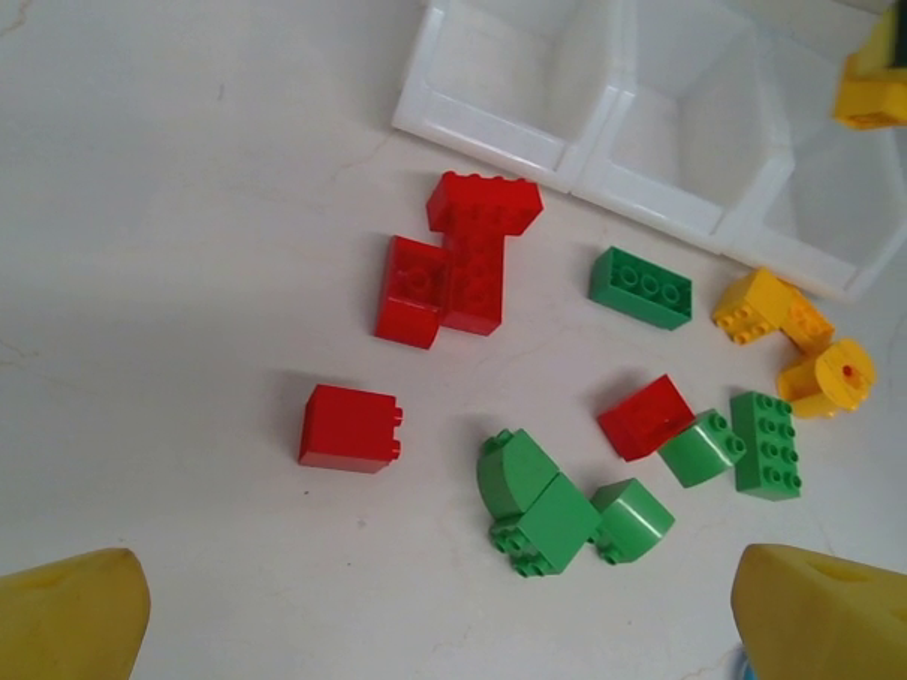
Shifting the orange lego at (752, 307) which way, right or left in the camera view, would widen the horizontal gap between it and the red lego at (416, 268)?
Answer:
right
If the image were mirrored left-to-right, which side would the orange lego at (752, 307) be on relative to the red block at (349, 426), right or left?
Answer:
left
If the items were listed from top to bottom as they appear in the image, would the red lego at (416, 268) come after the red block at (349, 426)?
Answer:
no
